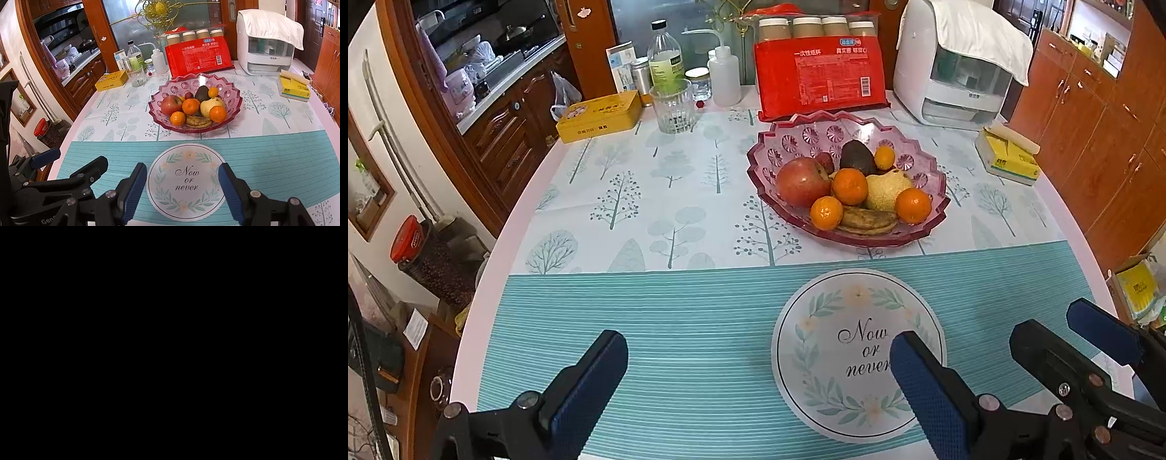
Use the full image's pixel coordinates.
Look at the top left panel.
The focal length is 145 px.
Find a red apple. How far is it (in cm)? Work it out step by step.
Position in the image: (171, 104)
Opposite edges: (161, 110), (182, 100)
Size in pixels = √((182 - 161)² + (110 - 100)²) = 23 px
True size ≈ 6.7 cm
Depth = focal length · true size / size in pixels = 145 · 6.7 / 23 = 42.2 cm
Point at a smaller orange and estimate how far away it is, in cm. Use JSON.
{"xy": [177, 117], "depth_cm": 38.2}
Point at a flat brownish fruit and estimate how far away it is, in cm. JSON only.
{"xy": [198, 121], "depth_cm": 38.0}
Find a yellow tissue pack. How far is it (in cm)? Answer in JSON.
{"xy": [293, 88], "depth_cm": 41.0}
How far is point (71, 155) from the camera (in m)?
0.435
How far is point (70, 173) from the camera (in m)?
0.379
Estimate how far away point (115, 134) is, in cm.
46.5
